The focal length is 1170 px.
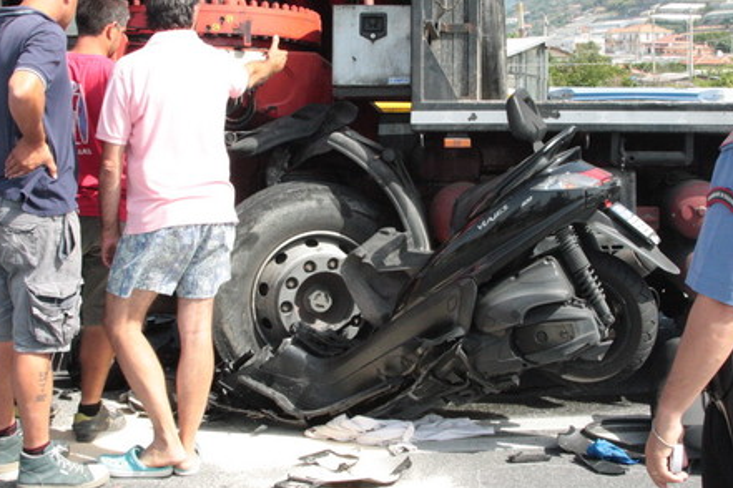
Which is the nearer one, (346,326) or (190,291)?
(190,291)

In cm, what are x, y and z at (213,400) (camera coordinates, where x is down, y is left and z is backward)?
(72, 70, -541)

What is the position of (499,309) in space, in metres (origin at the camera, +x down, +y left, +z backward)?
(0.27, -0.55, -4.81)

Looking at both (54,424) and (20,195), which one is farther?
(54,424)

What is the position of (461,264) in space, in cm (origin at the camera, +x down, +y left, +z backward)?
(9, -39, -484)

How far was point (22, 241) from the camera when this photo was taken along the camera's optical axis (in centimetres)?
437

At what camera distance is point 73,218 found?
14.9 ft

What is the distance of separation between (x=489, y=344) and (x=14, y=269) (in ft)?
6.31

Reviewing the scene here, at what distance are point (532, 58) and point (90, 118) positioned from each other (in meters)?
7.44

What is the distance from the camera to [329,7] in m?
6.48

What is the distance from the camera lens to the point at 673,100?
563 cm

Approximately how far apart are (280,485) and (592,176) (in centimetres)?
176

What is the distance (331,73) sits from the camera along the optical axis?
19.9 ft

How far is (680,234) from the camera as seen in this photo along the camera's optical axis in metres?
5.68

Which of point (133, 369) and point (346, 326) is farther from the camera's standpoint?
point (346, 326)

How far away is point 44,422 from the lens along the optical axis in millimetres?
4469

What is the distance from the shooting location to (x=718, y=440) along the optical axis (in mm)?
2615

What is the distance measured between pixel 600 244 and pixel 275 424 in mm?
1657

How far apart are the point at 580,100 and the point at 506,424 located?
1583 mm

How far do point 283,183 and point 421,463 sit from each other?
1.61 meters

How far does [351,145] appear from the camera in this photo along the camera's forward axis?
18.4 feet
